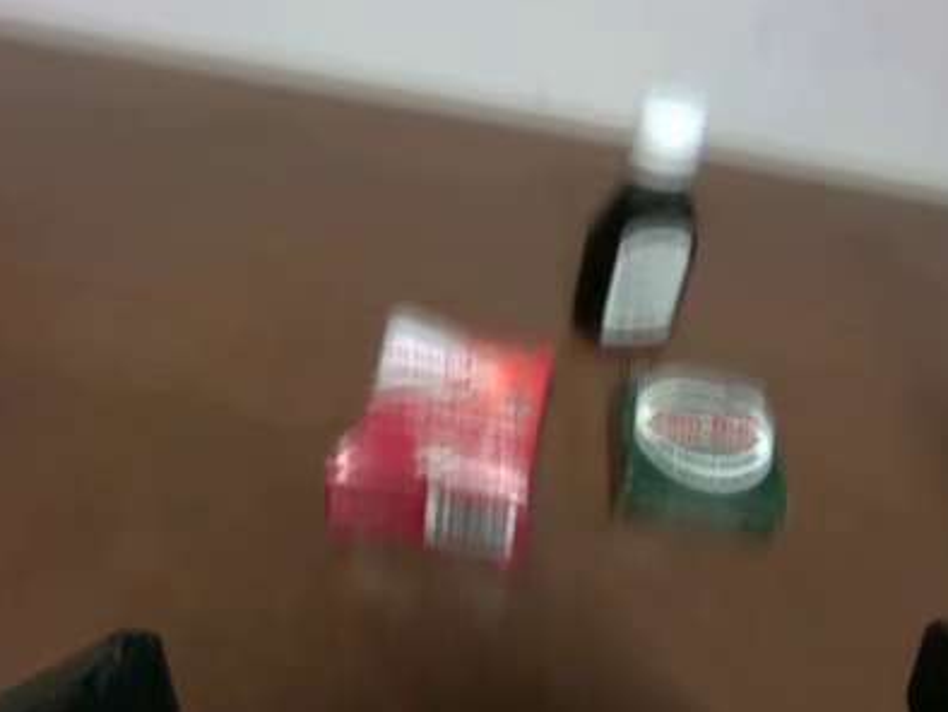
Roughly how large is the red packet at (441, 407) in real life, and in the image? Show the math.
Physical size: about 8.5 cm
Edge pixels: (420, 543), (454, 330)
Size in pixels = sqrt((454 - 420)^2 + (543 - 330)^2) = 216 px
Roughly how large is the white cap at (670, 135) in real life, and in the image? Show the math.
Physical size: about 4.1 cm
Edge pixels: (659, 185), (680, 91)
Size in pixels = sqrt((680 - 659)^2 + (185 - 91)^2) = 96 px
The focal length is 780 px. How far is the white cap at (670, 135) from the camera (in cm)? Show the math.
Depth = focal length * physical size / size in pixels = 780 * 4.1 / 96 = 33.3 cm
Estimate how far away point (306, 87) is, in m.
0.574
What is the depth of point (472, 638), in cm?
25.6
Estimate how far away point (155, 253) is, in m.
0.395
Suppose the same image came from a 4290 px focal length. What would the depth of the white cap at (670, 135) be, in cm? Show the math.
Depth = focal length * physical size / size in pixels = 4290 * 4.1 / 96 = 183.2 cm
